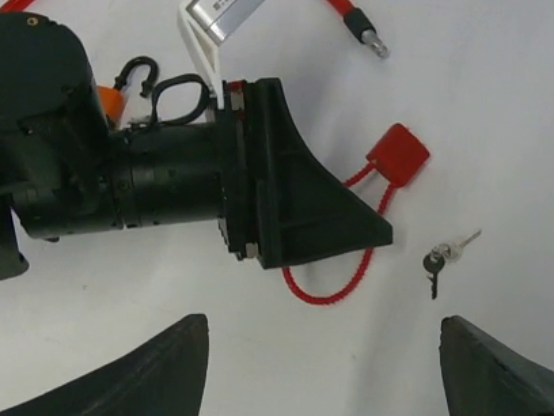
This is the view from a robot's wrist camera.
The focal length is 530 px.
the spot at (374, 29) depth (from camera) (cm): 42
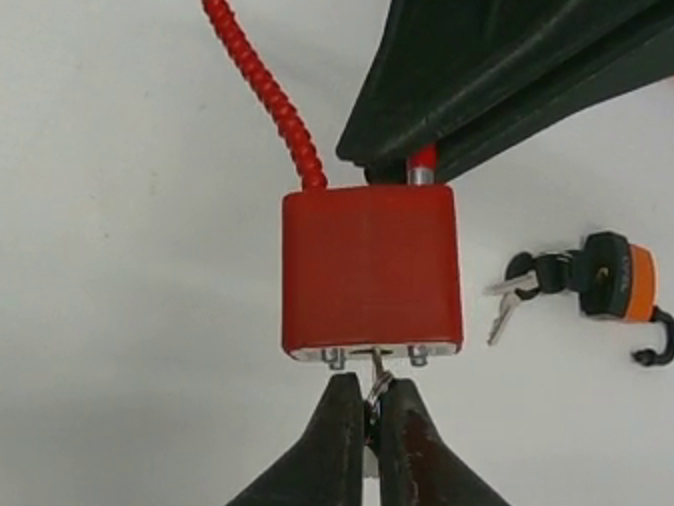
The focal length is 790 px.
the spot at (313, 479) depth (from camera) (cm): 9
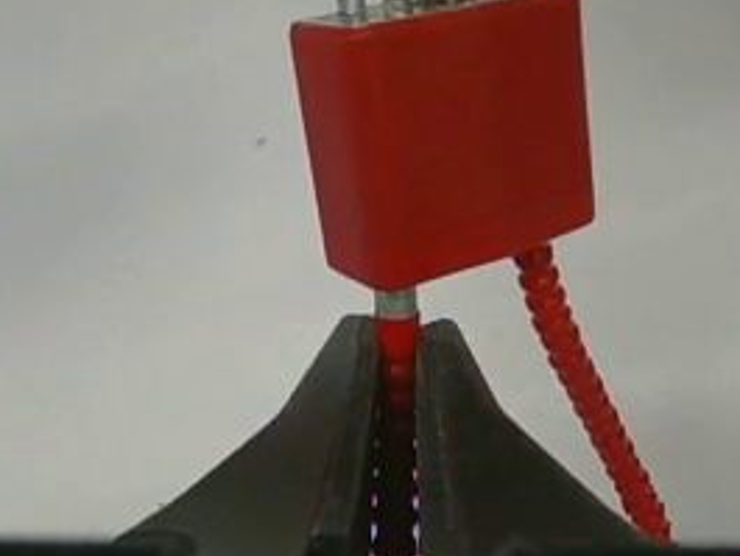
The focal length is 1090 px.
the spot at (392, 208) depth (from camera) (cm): 12
